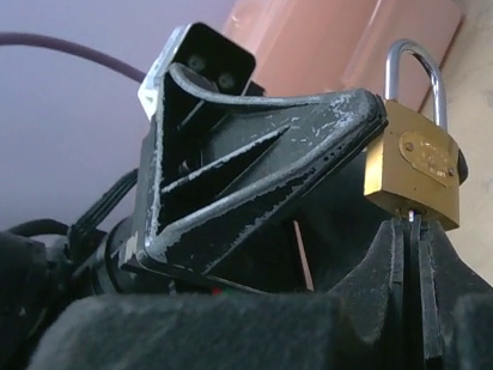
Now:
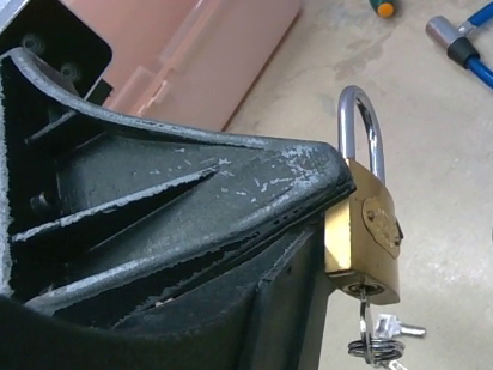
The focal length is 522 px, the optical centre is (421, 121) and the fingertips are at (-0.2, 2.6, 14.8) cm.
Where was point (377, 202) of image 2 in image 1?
[419, 136]
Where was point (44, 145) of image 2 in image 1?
[191, 130]
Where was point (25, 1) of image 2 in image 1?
[186, 32]
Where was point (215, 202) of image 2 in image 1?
[287, 151]
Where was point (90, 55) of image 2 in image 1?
[239, 65]
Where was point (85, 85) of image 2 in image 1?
[238, 89]
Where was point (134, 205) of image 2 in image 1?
[235, 160]
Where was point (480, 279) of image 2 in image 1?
out of view
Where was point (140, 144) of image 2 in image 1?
[247, 117]
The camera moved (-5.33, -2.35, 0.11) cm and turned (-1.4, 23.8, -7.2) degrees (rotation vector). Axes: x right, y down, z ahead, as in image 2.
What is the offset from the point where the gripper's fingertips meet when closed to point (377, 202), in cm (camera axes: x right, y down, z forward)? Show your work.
Match in image 1: (419, 136)
Lens distortion: small
Without the rotation = (419, 136) rotated by (1.4, -23.8, 7.2) degrees = (188, 109)
Disparity in x = 188 - 377 = -189 px
Pixels from centre = 188 - 421 = -233 px
Depth = (focal length * move right - pixels from centre * move ahead) / disparity = (522 * (-5.33) - (-233) * 0.11) / (-189) = (-2782.26 - (-25.63)) / (-189) = -2756.63 / (-189) = 14.6 cm
Right of the camera = (x - centre x) * depth / focal length = (377 - 421) * 14.6 / 522 = -1.2 cm
Down from the camera = (y - centre y) * depth / focal length = (202 - 121) * 14.6 / 522 = 2.3 cm
Offset = (right, down, depth) - fingertips = (-1.2, 2.3, 14.6) - (-0.2, 2.6, 14.8) = (-1.0, -0.3, -0.2) cm
Would the fingertips close on that exact spot? yes
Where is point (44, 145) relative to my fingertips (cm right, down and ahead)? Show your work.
Match in image 1: (191, 130)
Lens distortion: small
Without the rotation = (191, 130) rotated by (1.4, -23.8, 7.2) degrees = (-148, 62)
Disparity in x = -148 - 44 = -192 px
Pixels from centre = -148 - 421 = -569 px
Depth = (focal length * move right - pixels from centre * move ahead) / disparity = (522 * (-5.33) - (-569) * 0.11) / (-192) = (-2782.26 - (-62.59)) / (-192) = -2719.67 / (-192) = 14.2 cm
Right of the camera: about -10.4 cm
Down from the camera: about 0.6 cm
Offset = (right, down, depth) - fingertips = (-10.4, 0.6, 14.2) - (-0.2, 2.6, 14.8) = (-10.2, -2.0, -0.6) cm
Would the fingertips close on that exact spot? no
